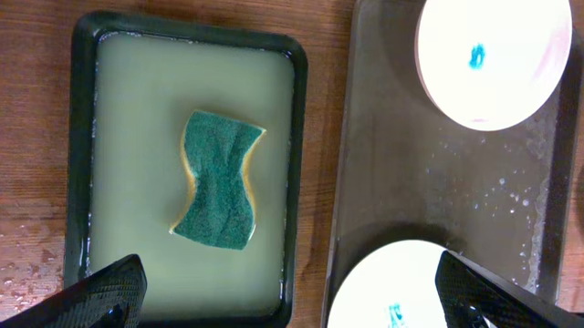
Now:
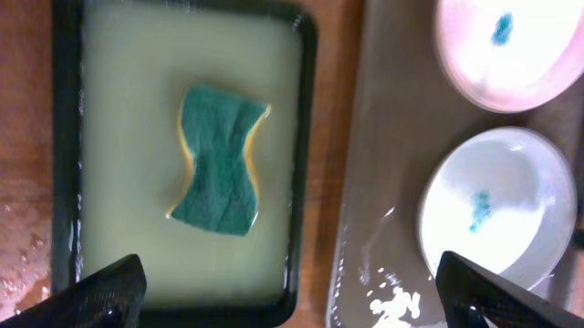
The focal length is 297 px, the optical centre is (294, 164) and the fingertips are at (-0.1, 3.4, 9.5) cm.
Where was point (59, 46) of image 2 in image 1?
[77, 78]
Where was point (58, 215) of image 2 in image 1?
[71, 230]
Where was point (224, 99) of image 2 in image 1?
[223, 123]
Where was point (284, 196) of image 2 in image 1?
[279, 211]
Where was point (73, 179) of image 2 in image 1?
[85, 198]
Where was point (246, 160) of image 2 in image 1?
[244, 179]
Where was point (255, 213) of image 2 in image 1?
[252, 228]
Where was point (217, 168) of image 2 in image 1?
[217, 186]
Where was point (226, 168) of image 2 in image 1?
[225, 186]
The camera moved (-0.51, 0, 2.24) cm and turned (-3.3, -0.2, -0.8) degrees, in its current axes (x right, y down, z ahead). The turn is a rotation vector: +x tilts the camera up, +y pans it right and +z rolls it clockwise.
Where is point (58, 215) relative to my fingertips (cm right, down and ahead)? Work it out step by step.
Match in image 1: (71, 230)
Lens distortion: small
Corrected for the turn = (71, 230) rotated by (3.3, 0.2, 0.8) degrees = (74, 209)
Disparity in x = 74 - 58 = 16 px
Pixels from centre = 74 - 294 = -220 px
Depth = (focal length * move right - pixels from centre * move ahead) / disparity = (297 * (-0.51) - (-220) * 2.24) / 16 = (-151.47 - (-492.8)) / 16 = 341.33 / 16 = 21.3 cm
Right of the camera: about -17.1 cm
Down from the camera: about 3.7 cm
Offset = (right, down, depth) - fingertips = (-17.1, 3.7, 21.3) - (-0.1, 3.4, 9.5) = (-17.0, 0.3, 11.8) cm
Is that point where the fingertips would close? no
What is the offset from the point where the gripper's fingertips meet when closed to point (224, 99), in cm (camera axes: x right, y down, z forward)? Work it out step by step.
Match in image 1: (223, 123)
Lens distortion: small
Corrected for the turn = (223, 123) rotated by (3.3, 0.2, 0.8) degrees = (224, 104)
Disparity in y = 104 - 99 = 5 px, too small to triangulate
Depth by eye: about 24.8 cm
Right of the camera = (x - centre x) * depth / focal length = (224 - 294) * 24.8 / 297 = -5.8 cm
Down from the camera = (y - centre y) * depth / focal length = (99 - 164) * 24.8 / 297 = -5.4 cm
Offset = (right, down, depth) - fingertips = (-5.8, -5.4, 24.8) - (-0.1, 3.4, 9.5) = (-5.7, -8.8, 15.3) cm
Is that point where the fingertips would close? no
